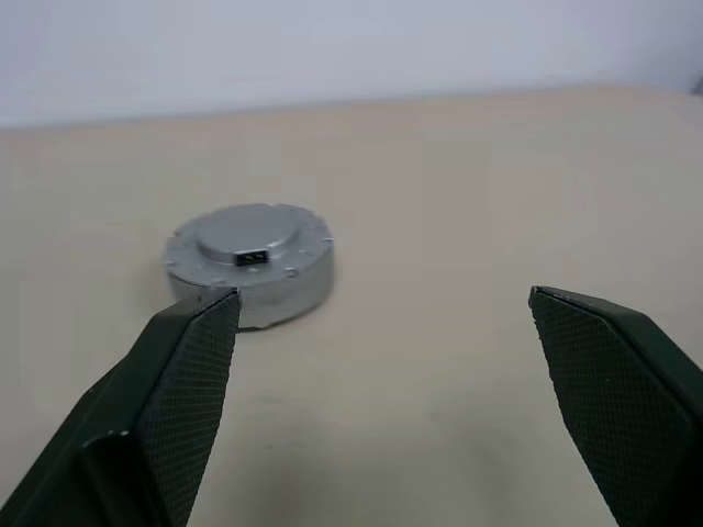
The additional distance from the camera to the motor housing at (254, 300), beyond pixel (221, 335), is 11.4 centimeters.
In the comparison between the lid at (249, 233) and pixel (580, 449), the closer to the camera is pixel (580, 449).
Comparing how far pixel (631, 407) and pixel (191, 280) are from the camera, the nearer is pixel (631, 407).
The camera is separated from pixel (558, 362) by 9.0 centimeters.
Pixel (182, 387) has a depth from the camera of 6.7 centimeters.
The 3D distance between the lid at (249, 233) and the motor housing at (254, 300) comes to 3.8 centimeters.
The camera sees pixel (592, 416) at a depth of 7.7 centimeters.
